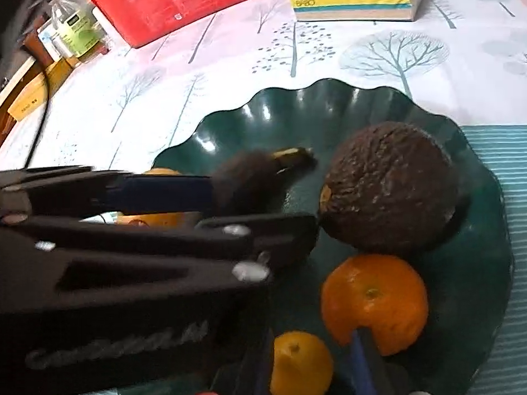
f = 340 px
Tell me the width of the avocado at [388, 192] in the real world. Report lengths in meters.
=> 0.055 m.
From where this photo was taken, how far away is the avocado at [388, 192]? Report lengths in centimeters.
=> 12.3 cm.
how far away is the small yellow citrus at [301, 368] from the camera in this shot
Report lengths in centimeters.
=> 12.0 cm.
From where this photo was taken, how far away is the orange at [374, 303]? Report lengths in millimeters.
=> 126 mm.
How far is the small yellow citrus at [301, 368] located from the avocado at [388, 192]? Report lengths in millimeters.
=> 73 mm.
